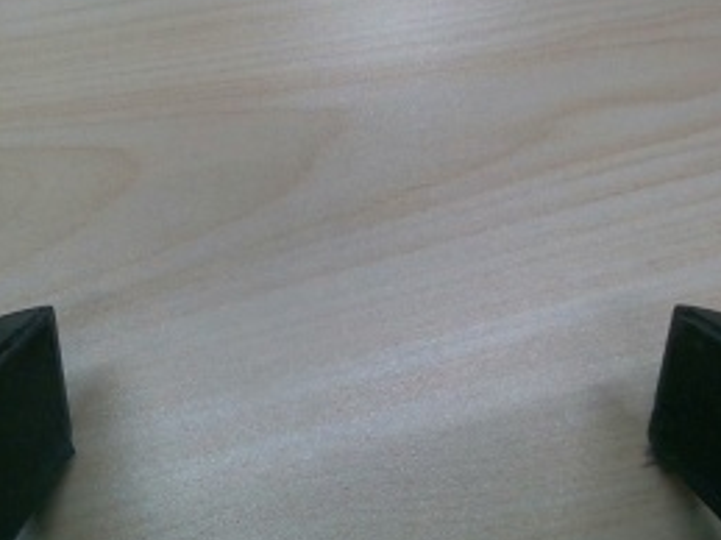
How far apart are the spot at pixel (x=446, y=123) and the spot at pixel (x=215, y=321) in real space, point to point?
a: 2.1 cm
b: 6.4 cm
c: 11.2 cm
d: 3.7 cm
b
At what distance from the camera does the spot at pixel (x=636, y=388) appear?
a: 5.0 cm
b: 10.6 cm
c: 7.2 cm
b
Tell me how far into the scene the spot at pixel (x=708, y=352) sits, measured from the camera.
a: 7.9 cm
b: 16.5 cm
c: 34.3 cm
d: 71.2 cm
a
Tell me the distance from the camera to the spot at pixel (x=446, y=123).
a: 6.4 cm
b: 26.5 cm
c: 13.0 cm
c
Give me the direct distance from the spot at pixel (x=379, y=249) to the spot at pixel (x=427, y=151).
2.6 cm
